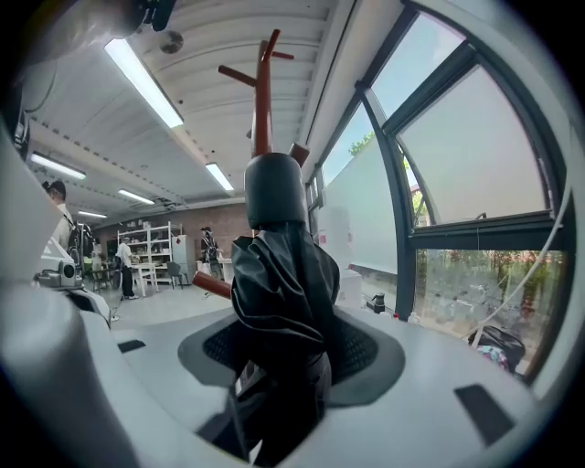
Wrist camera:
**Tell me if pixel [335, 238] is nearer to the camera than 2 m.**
Yes.

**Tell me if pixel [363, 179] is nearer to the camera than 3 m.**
Yes.

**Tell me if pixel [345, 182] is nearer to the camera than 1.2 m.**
No.

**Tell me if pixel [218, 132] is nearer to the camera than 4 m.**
Yes.

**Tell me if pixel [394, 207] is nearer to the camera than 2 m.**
Yes.

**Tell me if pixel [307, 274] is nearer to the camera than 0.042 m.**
No.

